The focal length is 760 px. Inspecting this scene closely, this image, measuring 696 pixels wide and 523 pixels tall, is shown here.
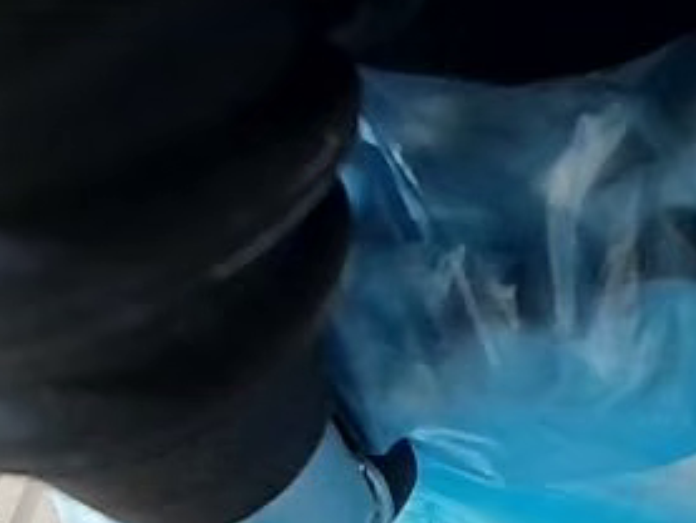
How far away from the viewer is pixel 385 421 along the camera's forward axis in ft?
0.293

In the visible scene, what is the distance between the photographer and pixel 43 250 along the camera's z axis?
5.8 cm

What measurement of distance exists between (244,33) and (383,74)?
0.99 inches

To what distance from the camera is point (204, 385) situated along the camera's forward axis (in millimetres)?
78

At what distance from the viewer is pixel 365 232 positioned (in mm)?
81

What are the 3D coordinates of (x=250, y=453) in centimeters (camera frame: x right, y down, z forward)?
(-1.1, 2.1, 8.2)

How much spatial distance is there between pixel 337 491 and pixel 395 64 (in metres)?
0.053

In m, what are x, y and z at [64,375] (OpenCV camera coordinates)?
(-0.022, 0.009, 0.063)

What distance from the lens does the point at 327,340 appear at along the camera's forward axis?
0.085 meters

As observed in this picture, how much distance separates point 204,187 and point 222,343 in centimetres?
1.7

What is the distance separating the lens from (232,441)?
7.9cm

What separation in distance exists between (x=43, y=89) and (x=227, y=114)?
0.059ft

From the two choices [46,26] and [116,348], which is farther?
[116,348]

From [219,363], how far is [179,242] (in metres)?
0.018

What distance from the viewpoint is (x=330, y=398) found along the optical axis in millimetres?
88

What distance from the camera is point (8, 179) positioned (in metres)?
0.054

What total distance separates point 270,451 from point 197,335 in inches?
0.64

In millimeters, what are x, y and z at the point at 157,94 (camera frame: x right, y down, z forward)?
(-15, -13, 64)

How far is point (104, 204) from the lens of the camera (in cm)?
6.6
